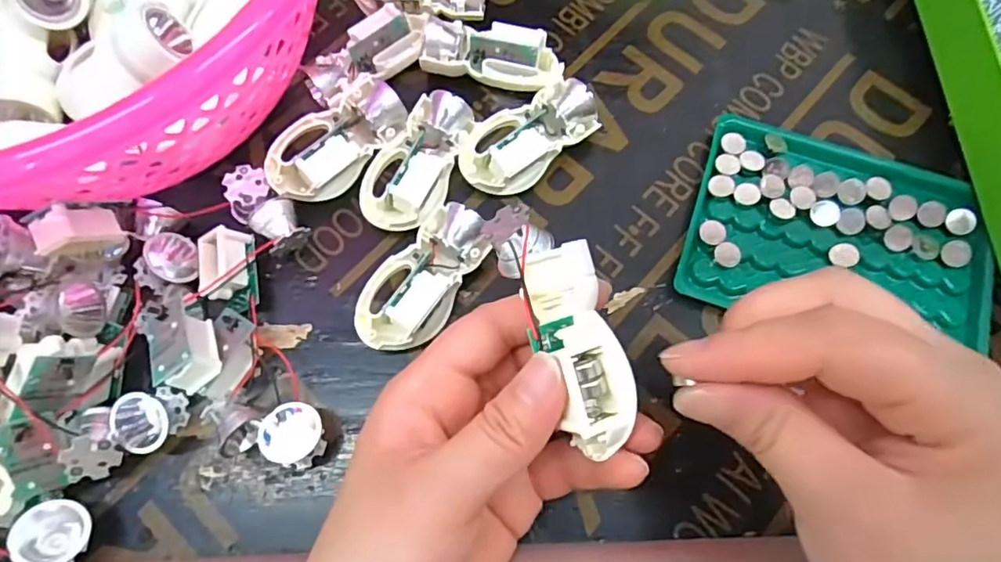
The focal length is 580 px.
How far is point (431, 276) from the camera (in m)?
0.23
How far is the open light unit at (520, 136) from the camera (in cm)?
26.3
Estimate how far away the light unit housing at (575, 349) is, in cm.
17.7
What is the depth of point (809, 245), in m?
0.25
